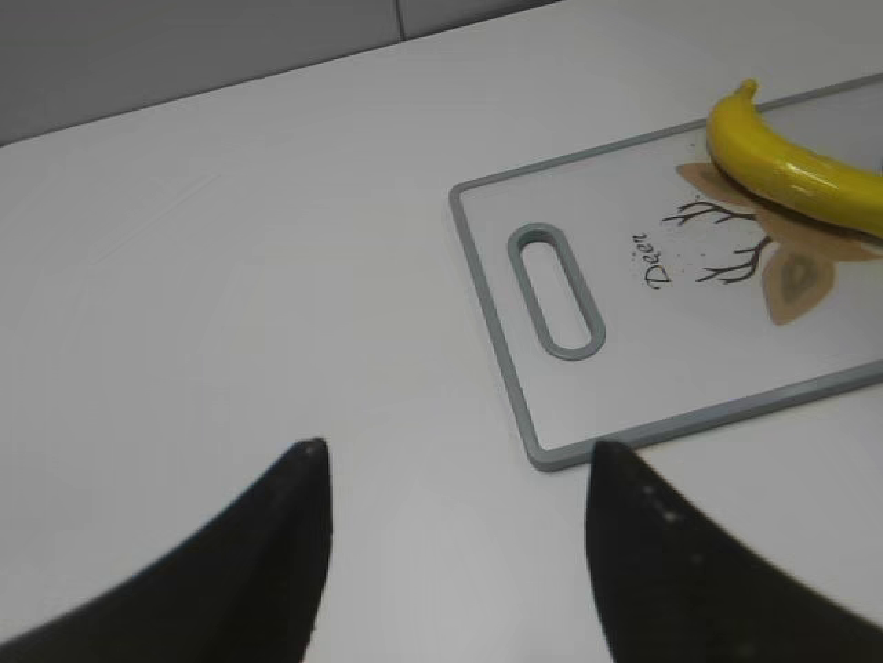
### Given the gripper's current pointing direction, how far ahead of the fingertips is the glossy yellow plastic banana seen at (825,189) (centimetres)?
30.4 centimetres.

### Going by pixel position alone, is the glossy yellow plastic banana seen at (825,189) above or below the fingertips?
Above.

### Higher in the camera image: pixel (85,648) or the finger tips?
The finger tips.

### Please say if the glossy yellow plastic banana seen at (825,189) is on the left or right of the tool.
Right.

